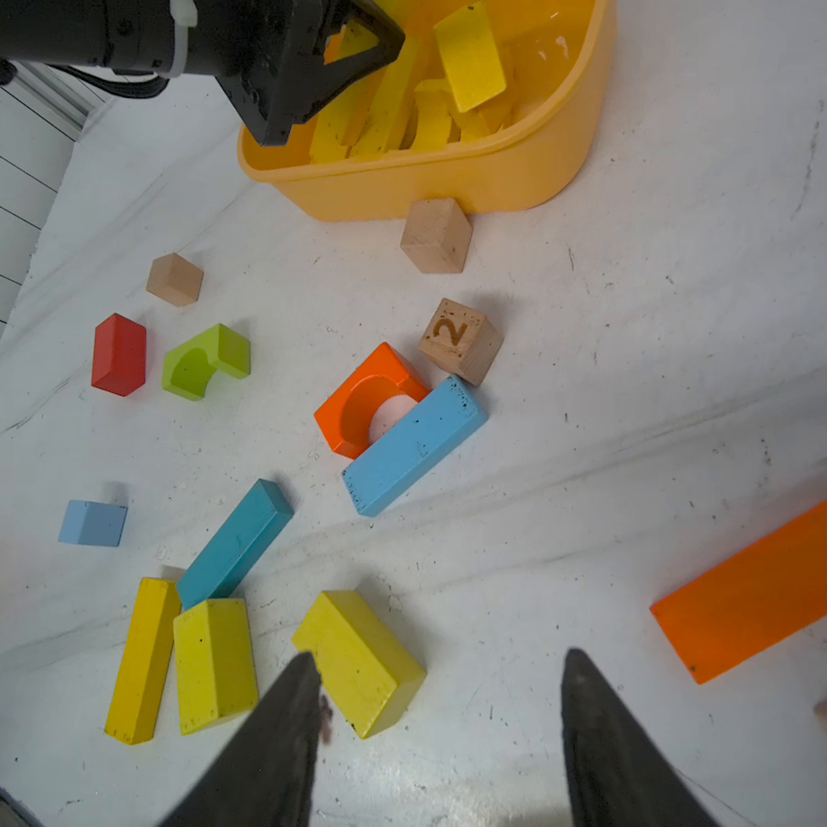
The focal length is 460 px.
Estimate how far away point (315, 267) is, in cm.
35.3
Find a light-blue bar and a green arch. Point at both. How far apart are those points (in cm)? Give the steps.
Light-blue bar: pixel (415, 446), depth ≈ 25.2 cm
Green arch: pixel (207, 358), depth ≈ 33.4 cm
Difference across the image ≈ 16.2 cm
Depth difference = 33.4 - 25.2 = 8.2 cm
Distance = √(difference across the image² + depth difference²) = √(16.2² + 8.2²) = 18.2 cm
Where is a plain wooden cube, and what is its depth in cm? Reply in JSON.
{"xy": [437, 234], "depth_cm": 26.8}
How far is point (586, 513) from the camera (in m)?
0.217
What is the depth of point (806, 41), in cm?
23.1
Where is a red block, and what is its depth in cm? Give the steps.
Position in the image: (120, 355)
Edge pixels: (117, 395), (123, 317)
Span in pixels = √((123 - 117)² + (395 - 317)²) = 78 px
Real span ≈ 6.6 cm
Distance = focal length × real span / span in pixels = 460 × 6.6 / 78 = 38.9 cm
